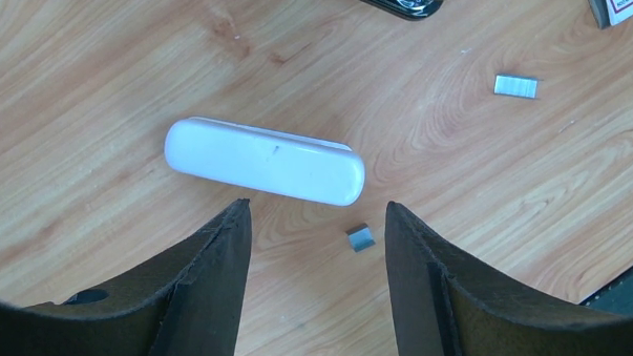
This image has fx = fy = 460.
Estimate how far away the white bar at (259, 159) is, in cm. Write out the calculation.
Physical span ≈ 10.2 cm
Edge pixels: (166, 141), (363, 179)
Span in pixels = sqrt((363 - 166)^2 + (179 - 141)^2) = 201 px
Depth = focal length * physical span / span in pixels = 460 * 10.2 / 201 = 23.3 cm
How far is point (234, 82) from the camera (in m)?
0.269
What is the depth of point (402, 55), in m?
0.280
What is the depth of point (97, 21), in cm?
25.4
